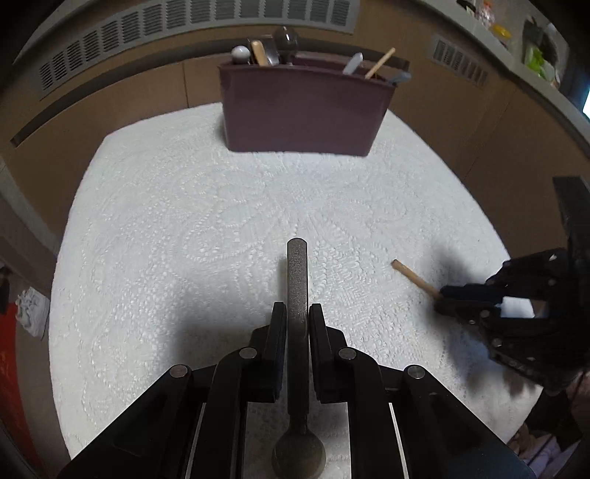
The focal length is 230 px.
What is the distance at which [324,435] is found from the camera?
10.8cm

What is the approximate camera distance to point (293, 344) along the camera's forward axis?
4.51 inches

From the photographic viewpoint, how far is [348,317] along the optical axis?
0.508ft

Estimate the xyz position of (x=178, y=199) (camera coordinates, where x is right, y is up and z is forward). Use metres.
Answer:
(-0.113, 0.047, 0.194)

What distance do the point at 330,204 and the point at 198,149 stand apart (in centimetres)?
17.2

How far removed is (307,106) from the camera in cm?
19.8

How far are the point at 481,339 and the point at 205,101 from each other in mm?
509

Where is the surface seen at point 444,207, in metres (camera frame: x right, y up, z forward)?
(0.185, 0.052, 0.237)

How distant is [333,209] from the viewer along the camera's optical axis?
0.207m

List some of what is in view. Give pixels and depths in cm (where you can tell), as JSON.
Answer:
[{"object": "maroon utensil holder", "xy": [302, 110], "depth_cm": 20.2}, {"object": "white lace cloth", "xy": [176, 228]}, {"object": "dark spoon", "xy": [297, 280], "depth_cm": 13.1}]

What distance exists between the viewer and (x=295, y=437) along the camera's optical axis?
88 millimetres

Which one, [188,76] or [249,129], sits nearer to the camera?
[249,129]

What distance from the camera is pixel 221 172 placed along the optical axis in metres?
0.217

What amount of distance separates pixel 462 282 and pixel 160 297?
270 mm

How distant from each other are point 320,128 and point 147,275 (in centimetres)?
22.2

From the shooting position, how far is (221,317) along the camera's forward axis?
0.144 metres

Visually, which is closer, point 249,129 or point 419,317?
point 419,317

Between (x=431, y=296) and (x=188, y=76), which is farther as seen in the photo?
(x=188, y=76)
